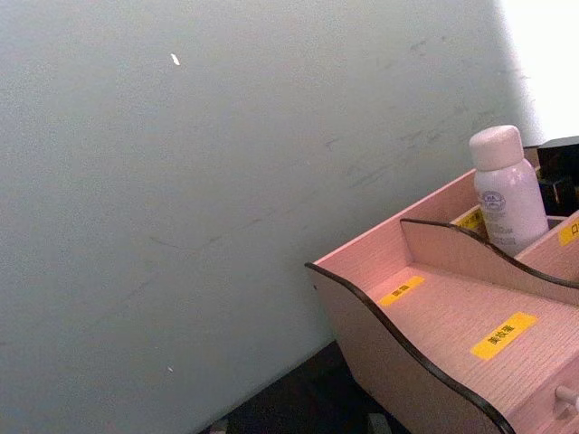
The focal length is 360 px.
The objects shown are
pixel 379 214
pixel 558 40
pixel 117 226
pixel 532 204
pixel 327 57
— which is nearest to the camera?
pixel 532 204

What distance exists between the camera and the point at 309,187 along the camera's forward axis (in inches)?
15.78

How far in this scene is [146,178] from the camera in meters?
0.343

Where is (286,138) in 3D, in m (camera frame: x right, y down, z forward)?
(-0.005, -0.078, 0.383)

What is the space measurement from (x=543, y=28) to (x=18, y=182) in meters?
0.644

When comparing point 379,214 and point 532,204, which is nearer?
point 532,204

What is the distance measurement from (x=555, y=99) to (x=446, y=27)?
214mm

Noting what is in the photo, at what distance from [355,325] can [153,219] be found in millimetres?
215

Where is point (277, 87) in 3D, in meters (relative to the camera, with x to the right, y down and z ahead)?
(-0.014, -0.130, 0.371)

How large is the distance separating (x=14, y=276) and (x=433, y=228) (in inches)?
15.25

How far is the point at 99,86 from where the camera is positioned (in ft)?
1.043

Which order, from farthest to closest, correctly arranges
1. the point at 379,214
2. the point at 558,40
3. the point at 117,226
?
the point at 558,40 → the point at 379,214 → the point at 117,226

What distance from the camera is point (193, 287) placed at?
374mm

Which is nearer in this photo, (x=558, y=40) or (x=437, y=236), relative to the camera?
(x=437, y=236)

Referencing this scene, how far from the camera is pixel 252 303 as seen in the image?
400mm

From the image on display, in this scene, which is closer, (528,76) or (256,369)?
(256,369)

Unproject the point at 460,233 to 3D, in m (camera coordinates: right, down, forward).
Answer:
(0.150, 0.020, 0.315)

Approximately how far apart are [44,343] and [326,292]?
271 millimetres

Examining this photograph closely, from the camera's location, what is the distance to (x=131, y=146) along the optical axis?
1.096 feet

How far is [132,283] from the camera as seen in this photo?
1.160ft

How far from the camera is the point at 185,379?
38.8 centimetres

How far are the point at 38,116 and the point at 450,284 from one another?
1.299 ft

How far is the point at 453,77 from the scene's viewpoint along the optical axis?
44.3cm
